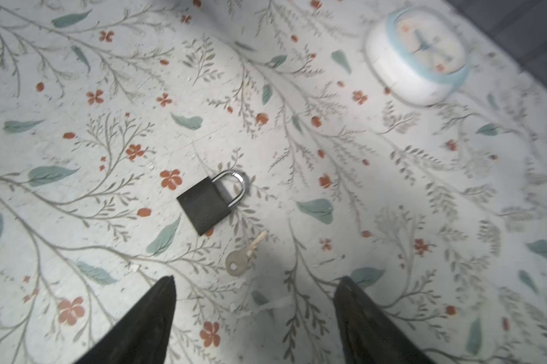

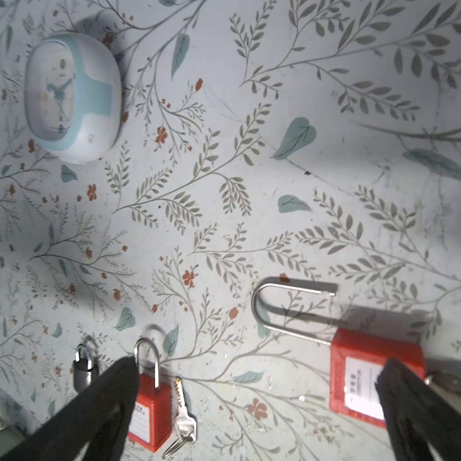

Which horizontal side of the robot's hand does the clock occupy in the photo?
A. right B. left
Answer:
B. left
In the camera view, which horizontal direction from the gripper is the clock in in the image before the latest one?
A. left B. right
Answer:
B. right
